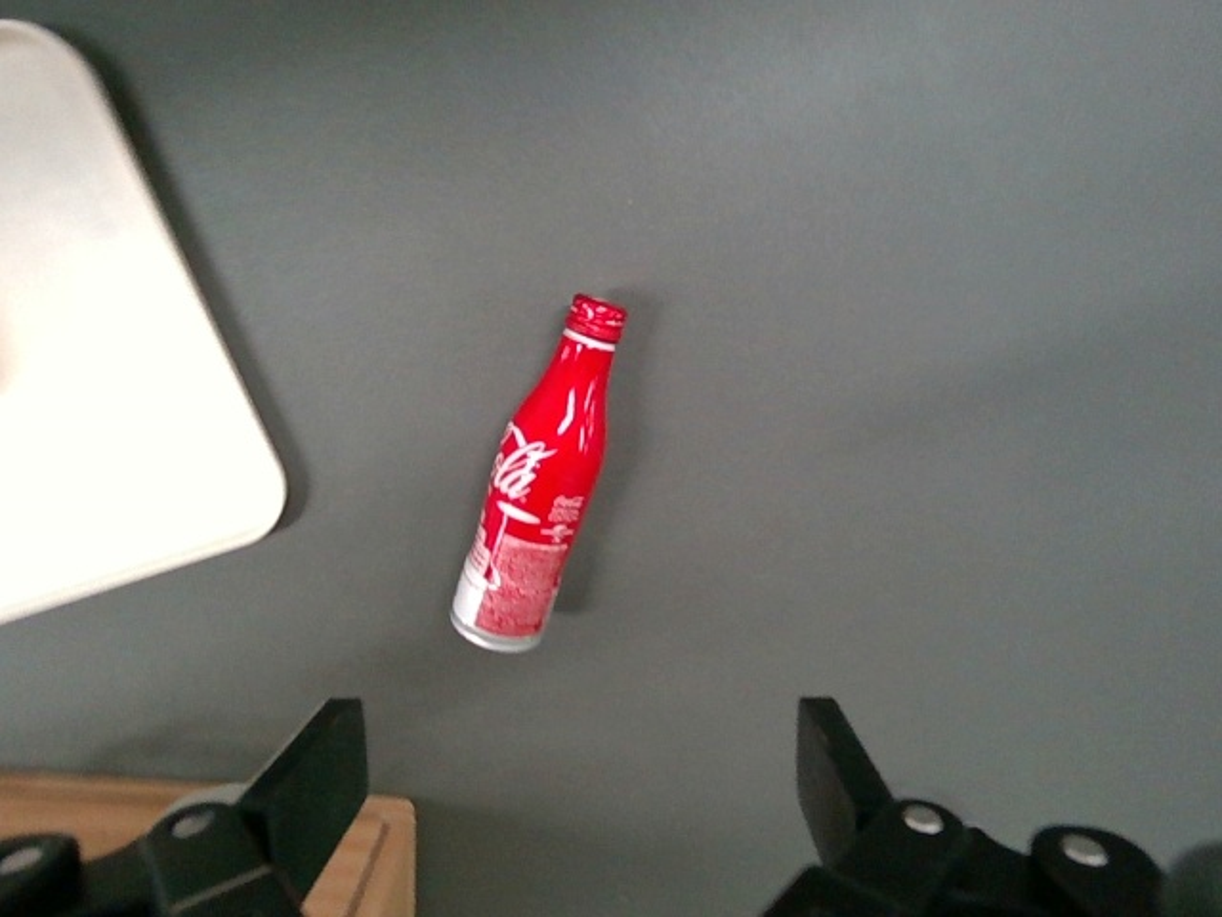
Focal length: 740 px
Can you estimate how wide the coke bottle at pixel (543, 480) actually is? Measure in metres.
about 0.05 m
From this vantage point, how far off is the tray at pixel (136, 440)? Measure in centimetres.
about 39 cm
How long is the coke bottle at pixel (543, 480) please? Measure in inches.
about 7 in
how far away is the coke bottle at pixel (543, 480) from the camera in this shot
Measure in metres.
about 0.35 m
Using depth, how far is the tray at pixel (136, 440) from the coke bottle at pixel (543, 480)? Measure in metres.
about 0.23 m
